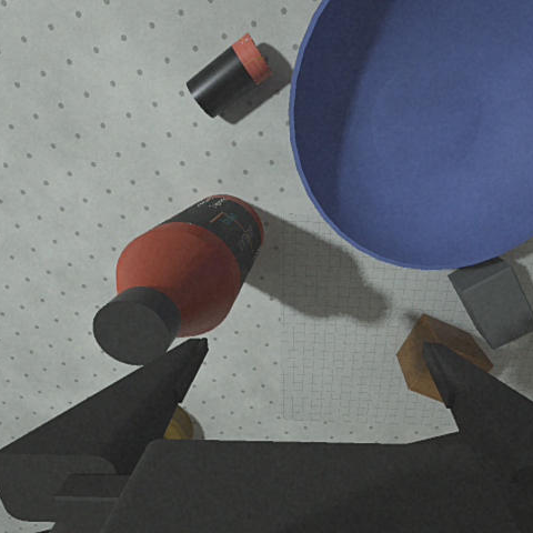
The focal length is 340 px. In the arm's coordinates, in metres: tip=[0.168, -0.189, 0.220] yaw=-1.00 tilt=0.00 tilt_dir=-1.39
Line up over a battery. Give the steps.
Battery: pixel (229, 77)
Spot straight below the gripper: (316, 239)
Gap right in the image ≈ -0.055 m
Gap up in the image ≈ 0.111 m
Image right, in the arm's axes = (cos(yaw), sin(yaw)) = (cos(-1.00), sin(-1.00)) = (0.540, -0.841)
Image up, in the arm's axes = (-sin(yaw), cos(yaw)) = (0.841, 0.540)
Move = gap right × image right + gap up × image up = -0.055 × (0.540, -0.841) + 0.111 × (0.841, 0.540) = (0.064, 0.106) m
Target = tip + move = (0.168, -0.189) + (0.064, 0.106) = (0.232, -0.083) m
Length of the move = √(0.064² + 0.106²) = 0.124 m
Lined up before moving (within 0.02 m)? 0.124 ≥ 0.02, so no
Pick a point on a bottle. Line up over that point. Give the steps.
Bottle: pixel (179, 279)
Spot straight below the gripper: (316, 239)
Gap right in the image ≈ -0.061 m
Gap up in the image ≈ 0.018 m (measured in the arm's xy plane; from this camera angle, the point appears below the landing spot)
Image right, in the arm's axes = (cos(yaw), sin(yaw)) = (cos(-1.00), sin(-1.00)) = (0.540, -0.841)
Image up, in the arm's axes = (-sin(yaw), cos(yaw)) = (0.841, 0.540)
Move = gap right × image right + gap up × image up = -0.061 × (0.540, -0.841) + 0.018 × (0.841, 0.540) = (-0.018, 0.061) m
Target = tip + move = (0.168, -0.189) + (-0.018, 0.061) = (0.150, -0.128) m
Length of the move = √((-0.018)² + 0.061²) = 0.064 m
Lined up before moving (within 0.02 m)? 0.064 ≥ 0.02, so no
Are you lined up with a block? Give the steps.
Block: pixel (494, 301)
Spot straight below the gripper: (316, 239)
Gap right in the image ≈ 0.134 m
Gap up in the image ≈ -0.035 m
Image right, in the arm's axes = (cos(yaw), sin(yaw)) = (cos(-1.00), sin(-1.00)) = (0.540, -0.841)
Image up, in the arm's axes = (-sin(yaw), cos(yaw)) = (0.841, 0.540)
Move = gap right × image right + gap up × image up = 0.134 × (0.540, -0.841) + (-0.035) × (0.841, 0.540) = (0.043, -0.132) m
Target = tip + move = (0.168, -0.189) + (0.043, -0.132) = (0.211, -0.321) m
Length of the move = √(0.043² + (-0.132)²) = 0.139 m
Lined up (within 0.02 m)? 0.139 ≥ 0.02, so no
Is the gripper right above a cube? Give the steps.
Cube: pixel (435, 333)
Spot straight below the gripper: (316, 239)
Gap right in the image ≈ 0.095 m
Gap up in the image ≈ -0.065 m
Image right, in the arm's axes = (cos(yaw), sin(yaw)) = (cos(-1.00), sin(-1.00)) = (0.540, -0.841)
Image up, in the arm's axes = (-sin(yaw), cos(yaw)) = (0.841, 0.540)
Move = gap right × image right + gap up × image up = 0.095 × (0.540, -0.841) + (-0.065) × (0.841, 0.540) = (-0.003, -0.115) m
Target = tip + move = (0.168, -0.189) + (-0.003, -0.115) = (0.165, -0.304) m
Length of the move = √((-0.003)² + (-0.115)²) = 0.115 m
Lined up (within 0.02 m)? 0.115 ≥ 0.02, so no
